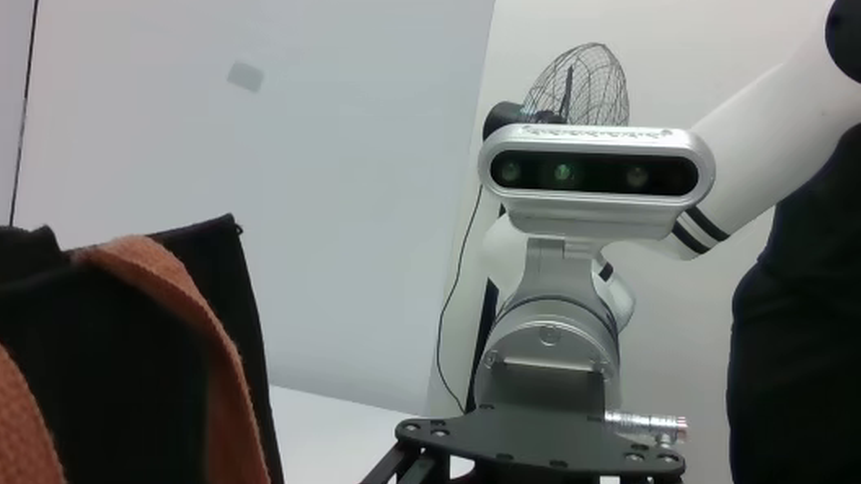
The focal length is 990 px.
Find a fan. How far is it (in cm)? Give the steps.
Location: (579, 90)
Edges: (534, 83), (625, 83)
Span in the image = 625 − 534 = 91 px
True span ≈ 19.0 cm
Distance = focal length × true span ÷ span in the image = 990 × 19.0 ÷ 91 = 206.7 cm
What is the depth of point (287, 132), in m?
0.852
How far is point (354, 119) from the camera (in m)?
0.839
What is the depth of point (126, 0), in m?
0.862
